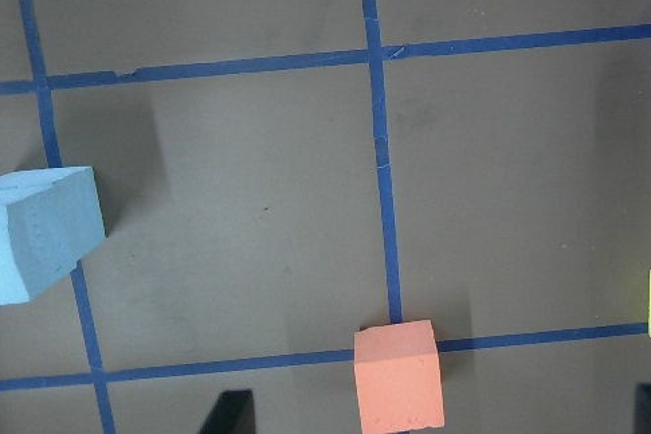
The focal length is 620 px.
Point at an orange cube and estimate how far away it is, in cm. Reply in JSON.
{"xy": [396, 360], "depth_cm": 44.6}
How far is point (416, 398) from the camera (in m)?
0.451
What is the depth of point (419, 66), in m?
0.461
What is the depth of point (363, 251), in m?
0.491
